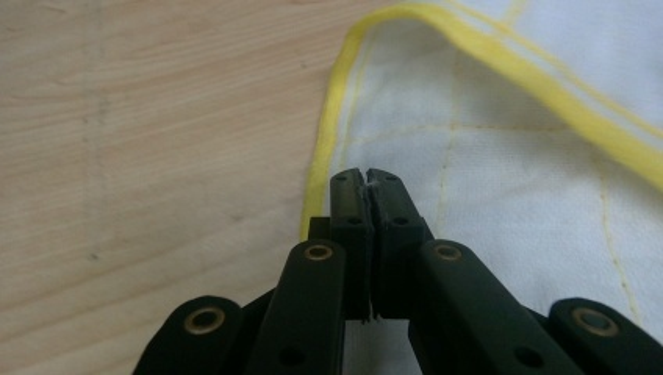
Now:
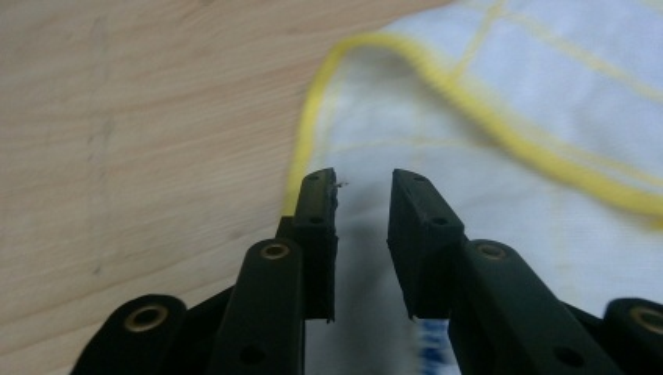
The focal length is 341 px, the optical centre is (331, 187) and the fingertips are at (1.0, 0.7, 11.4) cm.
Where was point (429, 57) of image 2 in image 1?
[464, 21]
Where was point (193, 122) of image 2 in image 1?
[192, 101]
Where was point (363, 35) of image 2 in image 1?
[387, 7]
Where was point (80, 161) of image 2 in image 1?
[75, 143]
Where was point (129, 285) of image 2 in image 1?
[127, 270]
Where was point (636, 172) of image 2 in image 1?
out of view
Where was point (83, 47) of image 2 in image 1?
[77, 23]
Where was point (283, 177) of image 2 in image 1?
[293, 162]
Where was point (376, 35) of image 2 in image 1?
[401, 6]
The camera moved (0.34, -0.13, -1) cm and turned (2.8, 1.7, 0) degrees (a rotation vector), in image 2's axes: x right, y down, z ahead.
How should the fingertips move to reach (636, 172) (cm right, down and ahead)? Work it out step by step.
Match in image 1: out of view, so can't triangulate
Depth by eye ≈ 11.9 cm
Right of the camera ≈ 10.8 cm
Down from the camera ≈ -0.6 cm
From the fingertips = (right, down, depth) - fingertips = (10.8, -0.6, 11.9) - (1.0, 0.7, 11.4) = (9.8, -1.3, 0.5) cm
Would the fingertips close on that exact spot? no
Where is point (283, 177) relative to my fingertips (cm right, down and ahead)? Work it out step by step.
Match in image 1: (293, 162)
Lens distortion: small
Without the rotation = (293, 162) rotated by (-2.8, -1.7, 0) degrees = (283, 179)
Disparity in y = 179 - 177 = 2 px, too small to triangulate
Depth by eye ≈ 13.6 cm
Right of the camera = (x - centre x) · depth / focal length = (283 - 331) · 13.6 / 341 = -1.9 cm
Down from the camera = (y - centre y) · depth / focal length = (177 - 187) · 13.6 / 341 = -0.4 cm
From the fingertips = (right, down, depth) - fingertips = (-1.9, -0.4, 13.6) - (1.0, 0.7, 11.4) = (-2.9, -1.1, 2.2) cm
Would the fingertips close on that exact spot? no
